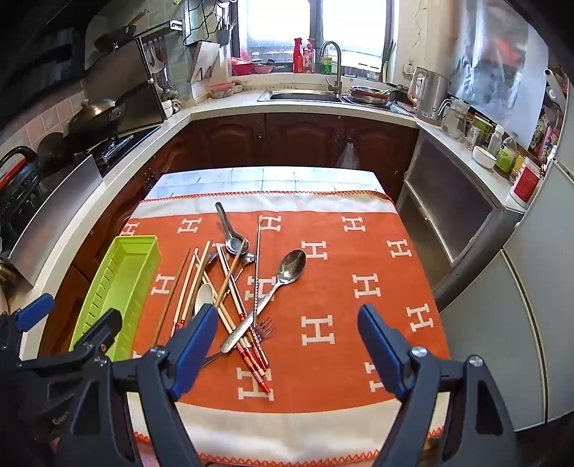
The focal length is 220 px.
dist point x=319, y=396 to point x=409, y=162?
[A] 2.322 meters
[B] 4.736 meters
[C] 1.139 meters
-> [C]
dist point x=398, y=229 to point x=212, y=354?
[A] 0.622 meters
[B] 0.428 meters
[C] 0.905 meters
-> [B]
dist point x=315, y=210 to point x=368, y=167?
[A] 0.731 meters
[B] 2.163 meters
[C] 1.257 meters
[D] 3.721 meters
-> [A]
in the picture how much farther away point x=368, y=167 is than point x=234, y=311
[A] 0.703 meters
[B] 0.204 meters
[C] 0.378 meters
[D] 0.110 meters
-> [A]
Guess how far point x=315, y=210 is from the lens.
[A] 0.468 meters
[B] 0.252 meters
-> [A]
Where along the depth axis is point x=398, y=229, counting from the camera?
[A] 1.939 meters
[B] 0.715 meters
[C] 0.435 meters
[D] 1.178 meters
-> [C]
Range to point x=319, y=396?
[A] 0.233 meters
[B] 0.961 meters
[C] 0.473 meters
-> [A]
quick q: point x=212, y=354 under 0.2 meters from the cam?
[A] No
[B] Yes
-> [A]
